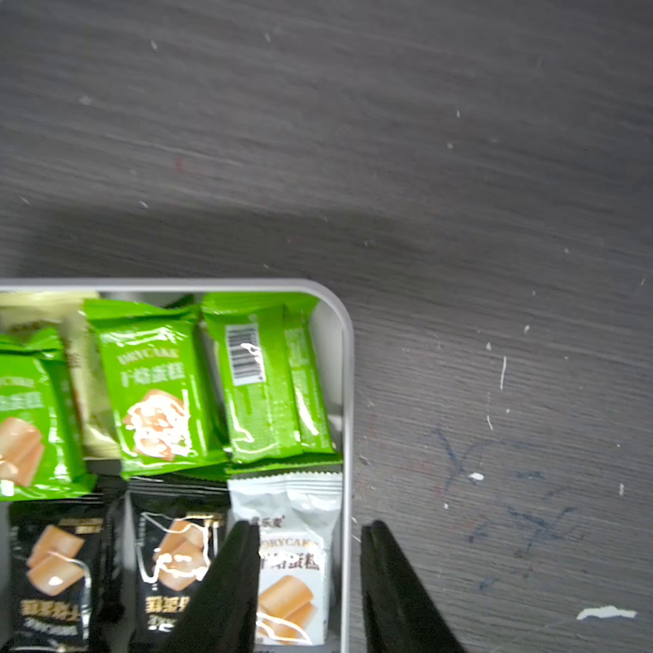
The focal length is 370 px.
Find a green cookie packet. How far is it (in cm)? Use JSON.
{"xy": [11, 375], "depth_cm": 15.9}
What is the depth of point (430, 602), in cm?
7.4
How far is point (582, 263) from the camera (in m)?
0.187
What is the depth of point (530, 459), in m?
0.200
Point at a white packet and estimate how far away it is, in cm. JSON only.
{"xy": [294, 504], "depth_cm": 16.9}
